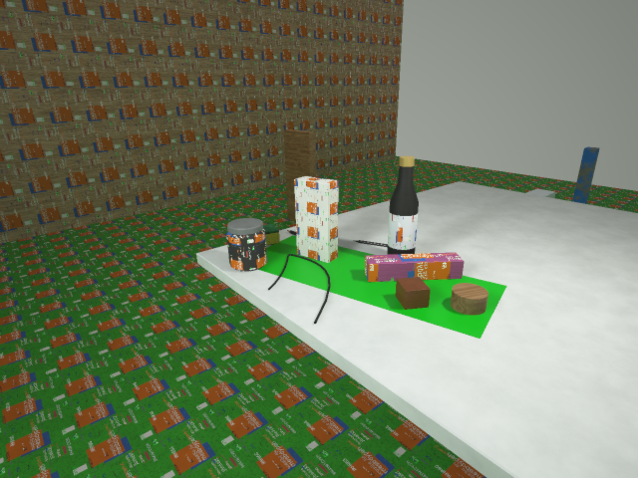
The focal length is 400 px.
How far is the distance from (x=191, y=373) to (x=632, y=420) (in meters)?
1.421

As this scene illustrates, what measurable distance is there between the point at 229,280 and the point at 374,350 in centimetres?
37.2

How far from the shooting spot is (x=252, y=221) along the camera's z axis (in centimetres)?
85.3

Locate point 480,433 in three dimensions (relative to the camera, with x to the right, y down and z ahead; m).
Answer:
(0.182, 0.219, 0.444)

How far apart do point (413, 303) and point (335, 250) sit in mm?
255

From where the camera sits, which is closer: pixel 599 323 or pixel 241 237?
pixel 599 323

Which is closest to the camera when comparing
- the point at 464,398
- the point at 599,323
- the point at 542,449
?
the point at 542,449

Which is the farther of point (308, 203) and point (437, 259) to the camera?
point (308, 203)

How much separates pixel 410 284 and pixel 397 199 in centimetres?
19.7

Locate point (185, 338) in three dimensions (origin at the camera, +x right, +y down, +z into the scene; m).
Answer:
(-0.595, 0.444, 1.767)

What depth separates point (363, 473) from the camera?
1.134 metres

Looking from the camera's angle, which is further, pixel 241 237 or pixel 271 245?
pixel 271 245

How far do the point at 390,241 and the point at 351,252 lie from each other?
4.55 inches

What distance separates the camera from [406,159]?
0.789 m

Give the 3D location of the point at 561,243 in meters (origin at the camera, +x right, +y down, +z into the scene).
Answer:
(0.596, 0.011, 0.969)

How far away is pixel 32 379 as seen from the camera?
5.005 ft

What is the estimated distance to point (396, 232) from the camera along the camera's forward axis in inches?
32.81

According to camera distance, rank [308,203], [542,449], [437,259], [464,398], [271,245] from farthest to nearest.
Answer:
[271,245] > [308,203] > [437,259] > [464,398] > [542,449]

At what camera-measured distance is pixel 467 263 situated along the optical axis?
0.869m

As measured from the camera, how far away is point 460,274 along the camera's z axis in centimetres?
79.4

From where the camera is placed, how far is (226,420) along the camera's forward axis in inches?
52.06

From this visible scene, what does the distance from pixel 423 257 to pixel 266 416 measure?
86.8cm

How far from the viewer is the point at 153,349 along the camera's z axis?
5.564 ft
